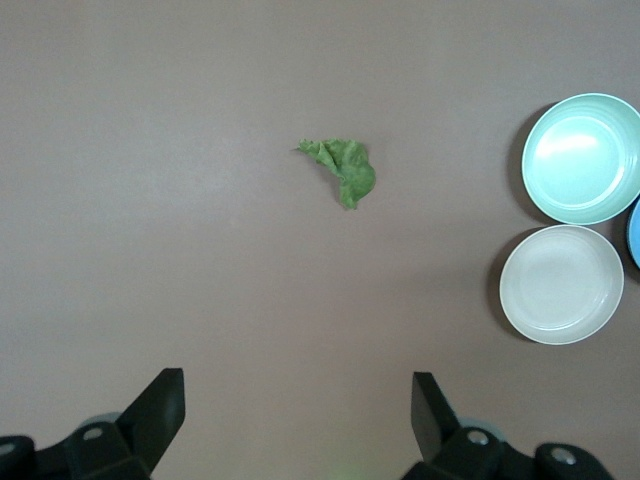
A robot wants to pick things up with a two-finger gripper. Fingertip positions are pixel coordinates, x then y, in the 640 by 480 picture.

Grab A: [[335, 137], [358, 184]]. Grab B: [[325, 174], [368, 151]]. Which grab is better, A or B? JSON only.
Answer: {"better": "B", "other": "slips"}

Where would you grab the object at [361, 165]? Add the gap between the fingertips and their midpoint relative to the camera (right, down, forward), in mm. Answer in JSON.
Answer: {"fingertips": [[326, 177], [367, 144]], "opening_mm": 82, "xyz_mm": [37, -131, 608]}

